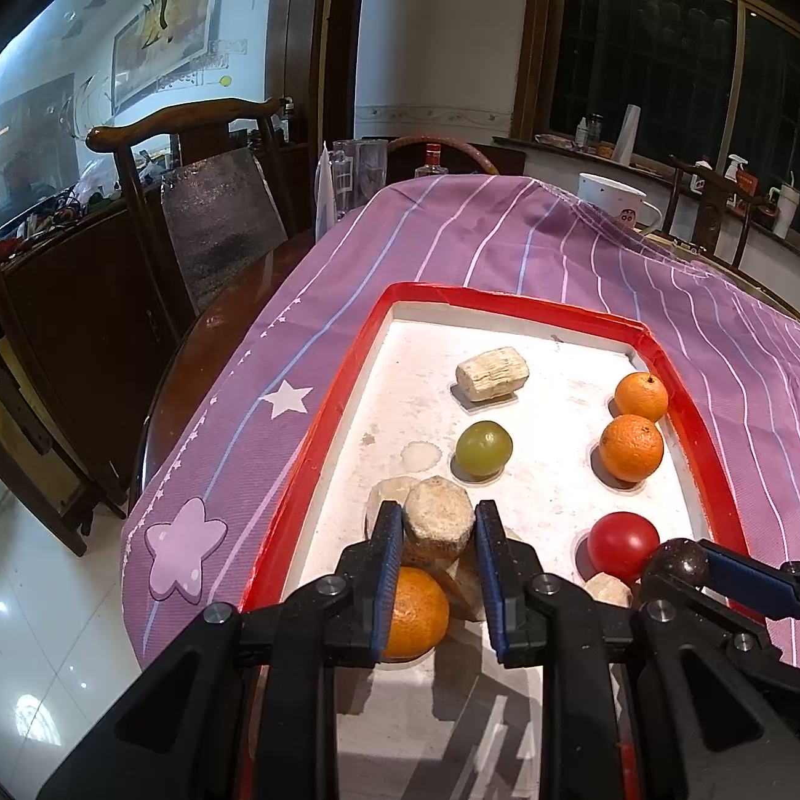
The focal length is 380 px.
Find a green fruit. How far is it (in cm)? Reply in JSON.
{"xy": [484, 450], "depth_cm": 17.3}
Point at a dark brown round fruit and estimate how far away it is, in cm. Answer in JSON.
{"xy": [678, 564], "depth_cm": 10.9}
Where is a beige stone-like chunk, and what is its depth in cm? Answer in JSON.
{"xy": [439, 520], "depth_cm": 11.0}
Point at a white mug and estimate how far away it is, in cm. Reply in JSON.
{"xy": [613, 194], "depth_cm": 40.4}
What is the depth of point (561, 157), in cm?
126.2
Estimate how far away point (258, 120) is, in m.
0.53
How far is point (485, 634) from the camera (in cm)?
12.9
